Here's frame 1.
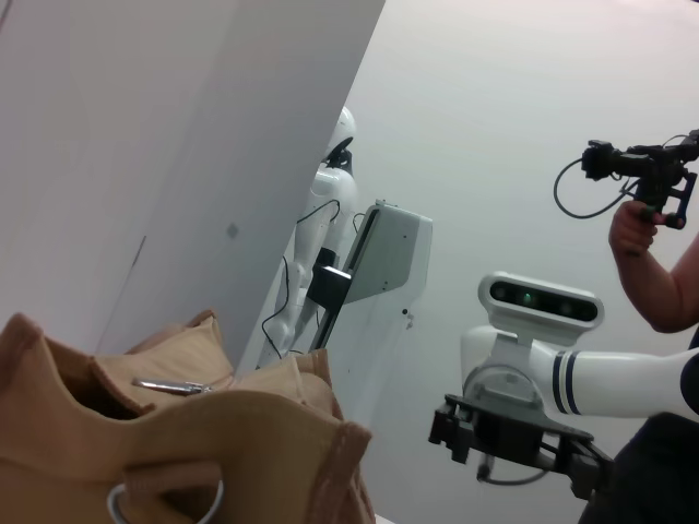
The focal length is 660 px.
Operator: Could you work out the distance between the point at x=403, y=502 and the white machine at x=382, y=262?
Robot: about 1.26 meters
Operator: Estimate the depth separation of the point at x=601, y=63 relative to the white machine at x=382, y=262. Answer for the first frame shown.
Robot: about 0.79 meters
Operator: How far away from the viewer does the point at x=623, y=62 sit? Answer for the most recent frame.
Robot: about 3.09 meters
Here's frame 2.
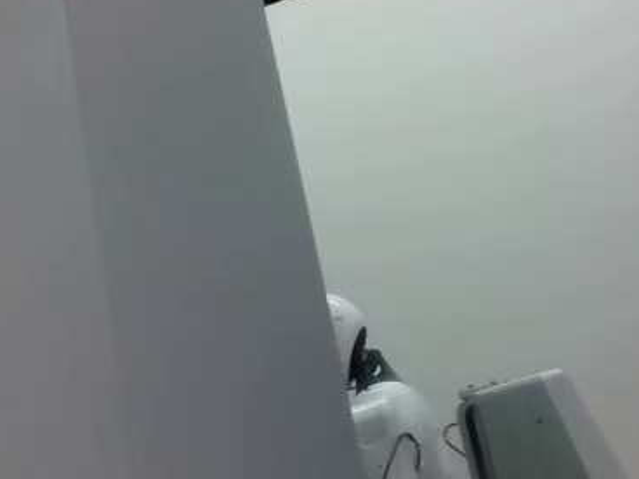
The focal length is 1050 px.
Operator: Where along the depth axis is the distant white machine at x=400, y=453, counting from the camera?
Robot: about 2.19 meters
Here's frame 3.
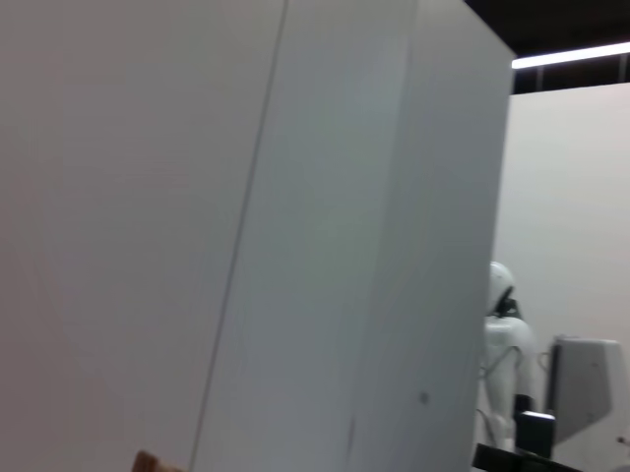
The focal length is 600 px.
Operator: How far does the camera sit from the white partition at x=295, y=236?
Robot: about 0.87 meters
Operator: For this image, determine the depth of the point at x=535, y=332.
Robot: about 3.09 meters
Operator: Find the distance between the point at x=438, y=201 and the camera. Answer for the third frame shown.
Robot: about 1.22 meters
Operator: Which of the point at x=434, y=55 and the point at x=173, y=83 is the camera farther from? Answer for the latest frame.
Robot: the point at x=434, y=55
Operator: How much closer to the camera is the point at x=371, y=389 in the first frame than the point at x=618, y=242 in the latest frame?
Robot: 0.67 meters
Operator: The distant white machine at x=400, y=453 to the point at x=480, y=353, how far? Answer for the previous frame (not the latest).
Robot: about 0.98 meters
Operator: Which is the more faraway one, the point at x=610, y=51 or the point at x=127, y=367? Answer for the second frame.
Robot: the point at x=610, y=51
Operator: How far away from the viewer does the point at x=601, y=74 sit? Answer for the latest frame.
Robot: about 4.59 meters
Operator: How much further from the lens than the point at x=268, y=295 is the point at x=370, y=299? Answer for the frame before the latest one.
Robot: about 2.09 meters
